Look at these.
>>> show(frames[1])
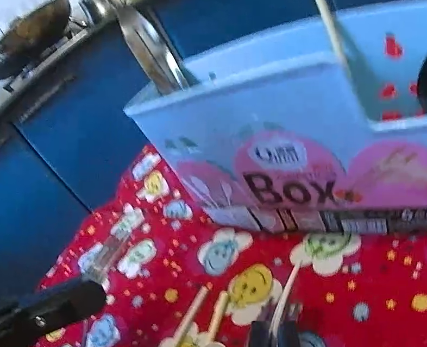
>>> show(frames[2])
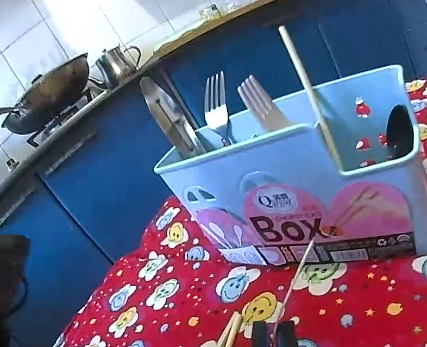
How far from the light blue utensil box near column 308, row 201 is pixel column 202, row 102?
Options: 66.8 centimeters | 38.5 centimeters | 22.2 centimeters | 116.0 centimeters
66.8 centimeters
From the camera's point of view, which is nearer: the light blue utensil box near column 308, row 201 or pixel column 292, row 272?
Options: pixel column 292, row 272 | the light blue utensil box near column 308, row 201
the light blue utensil box near column 308, row 201
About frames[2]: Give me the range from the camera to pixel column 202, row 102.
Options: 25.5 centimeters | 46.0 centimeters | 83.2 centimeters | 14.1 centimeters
83.2 centimeters
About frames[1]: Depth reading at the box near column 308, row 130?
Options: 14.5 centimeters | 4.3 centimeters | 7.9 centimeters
14.5 centimeters
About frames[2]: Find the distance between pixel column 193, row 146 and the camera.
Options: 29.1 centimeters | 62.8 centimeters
29.1 centimeters
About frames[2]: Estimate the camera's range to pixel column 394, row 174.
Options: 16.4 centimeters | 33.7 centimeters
16.4 centimeters
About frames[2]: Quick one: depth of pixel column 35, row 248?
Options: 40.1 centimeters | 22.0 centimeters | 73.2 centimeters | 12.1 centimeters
73.2 centimeters
